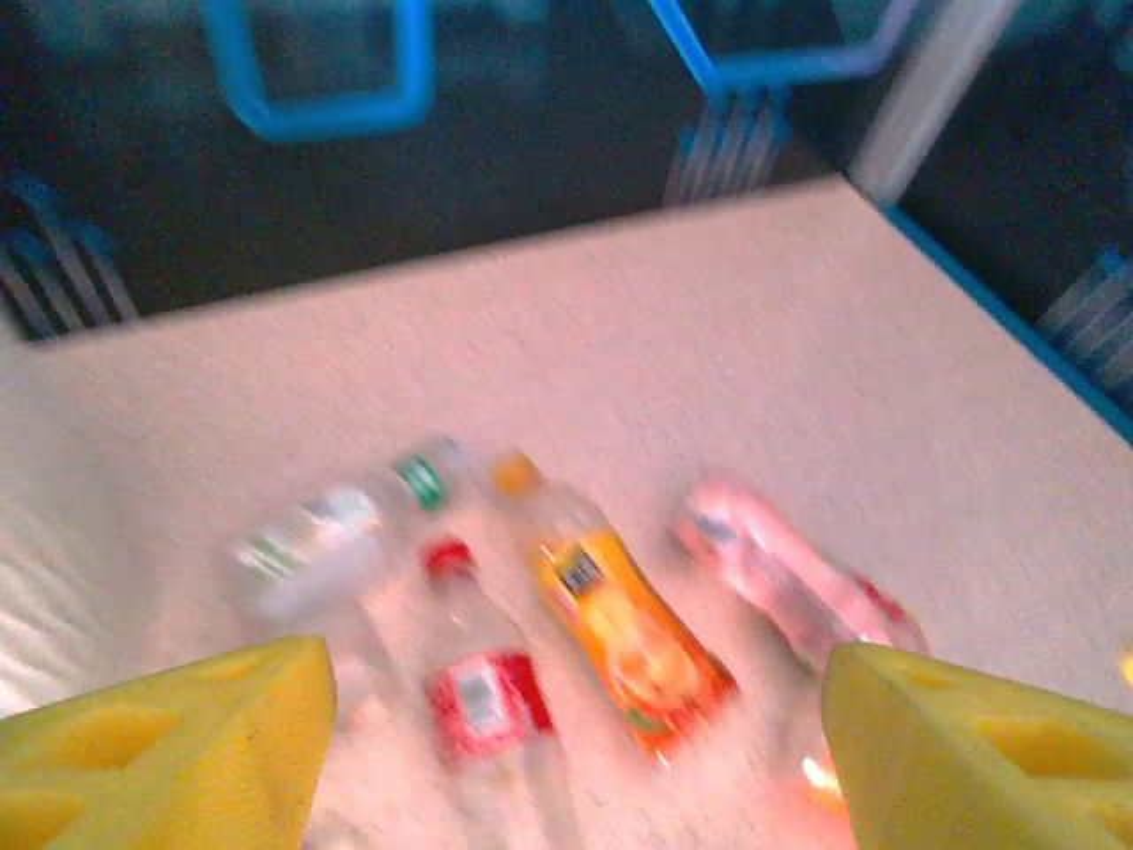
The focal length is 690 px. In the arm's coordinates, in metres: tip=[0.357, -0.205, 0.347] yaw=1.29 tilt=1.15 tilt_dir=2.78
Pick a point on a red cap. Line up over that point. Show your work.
Red cap: at (447, 556)
Where the gripper would land: below the picture
Gap right in the picture ≈ -0.029 m
Gap up in the picture ≈ 0.163 m
Picture right, in the arm's axes = (cos(yaw), sin(yaw)) = (cos(1.29), sin(1.29)) = (0.277, 0.961)
Picture up, in the arm's axes = (-sin(yaw), cos(yaw)) = (-0.961, 0.277)
Move = gap right × picture right + gap up × picture up = -0.029 × (0.277, 0.961) + 0.163 × (-0.961, 0.277) = (-0.165, 0.017) m
New position = tip + move = (0.357, -0.205) + (-0.165, 0.017) = (0.192, -0.188) m
Length of the move = √((-0.165)² + 0.017²) = 0.166 m
Lined up before the move (within 0.02 m)? 0.166 ≥ 0.02, so no
